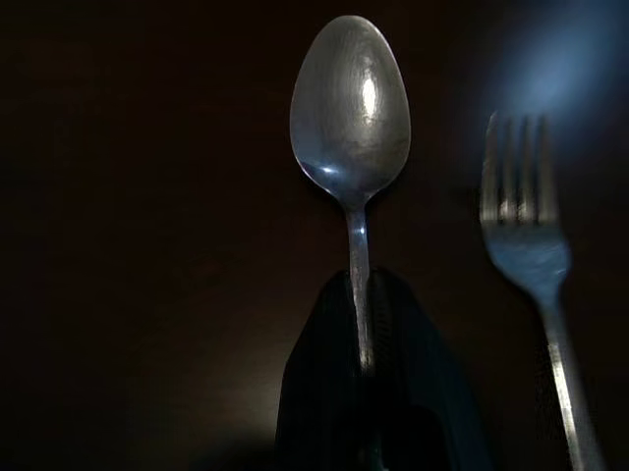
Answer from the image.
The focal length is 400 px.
estimated 3D distance, the silver fork at pixel (521, 225) to the silver spoon at pixel (352, 103): 60 mm.
pixel (504, 301) distance from pixel (497, 324): 10 mm.
depth of the silver spoon at pixel (352, 103): 111 mm.
pixel (603, 370) range from camera: 93 mm.
